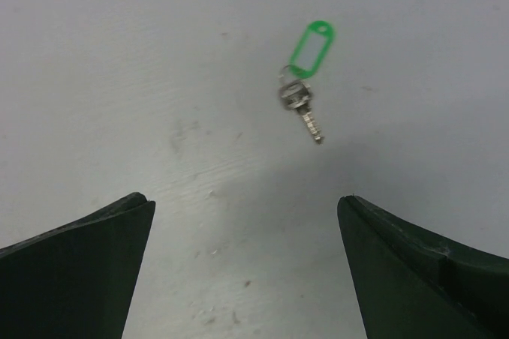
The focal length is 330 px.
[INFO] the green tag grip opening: 23 millimeters
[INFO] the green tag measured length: 49 millimeters
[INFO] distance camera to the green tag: 259 millimeters
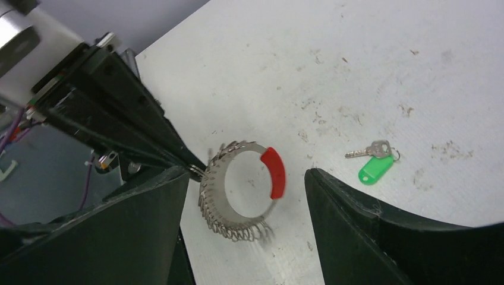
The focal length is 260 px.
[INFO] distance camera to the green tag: 308 millimeters
